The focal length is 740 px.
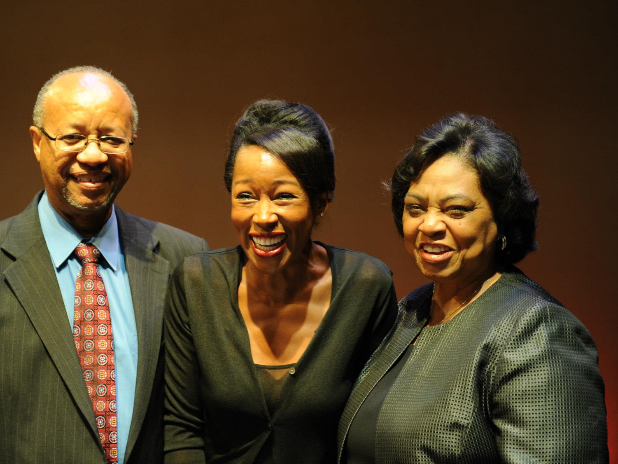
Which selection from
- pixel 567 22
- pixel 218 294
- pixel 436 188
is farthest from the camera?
pixel 567 22

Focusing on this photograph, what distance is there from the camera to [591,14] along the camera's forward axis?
3900 mm

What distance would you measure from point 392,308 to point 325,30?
217 cm

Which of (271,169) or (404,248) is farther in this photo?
(404,248)

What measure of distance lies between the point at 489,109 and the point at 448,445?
105 inches

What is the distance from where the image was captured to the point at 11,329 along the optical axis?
205 cm

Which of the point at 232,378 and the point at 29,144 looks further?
the point at 29,144

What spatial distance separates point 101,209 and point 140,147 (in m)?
1.91

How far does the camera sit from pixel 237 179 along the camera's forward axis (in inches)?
80.3

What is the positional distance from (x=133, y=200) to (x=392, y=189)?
2438 mm

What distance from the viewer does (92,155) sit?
216cm

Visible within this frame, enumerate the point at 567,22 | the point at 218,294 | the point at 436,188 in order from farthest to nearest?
the point at 567,22
the point at 218,294
the point at 436,188

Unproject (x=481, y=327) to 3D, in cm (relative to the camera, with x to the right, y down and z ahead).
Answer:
(40, 22, 175)

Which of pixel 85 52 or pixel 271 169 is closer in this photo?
pixel 271 169

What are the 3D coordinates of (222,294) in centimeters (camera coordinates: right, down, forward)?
(-26, 18, 215)

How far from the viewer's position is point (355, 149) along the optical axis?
402 centimetres

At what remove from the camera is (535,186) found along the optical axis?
13.1 feet

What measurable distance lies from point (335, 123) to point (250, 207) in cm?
210

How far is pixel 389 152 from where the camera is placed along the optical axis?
13.2ft

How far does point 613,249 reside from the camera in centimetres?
402

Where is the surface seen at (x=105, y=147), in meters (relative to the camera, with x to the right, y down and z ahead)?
(-0.62, -0.26, 2.22)

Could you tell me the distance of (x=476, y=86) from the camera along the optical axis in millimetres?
3981

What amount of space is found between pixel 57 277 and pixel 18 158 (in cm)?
220
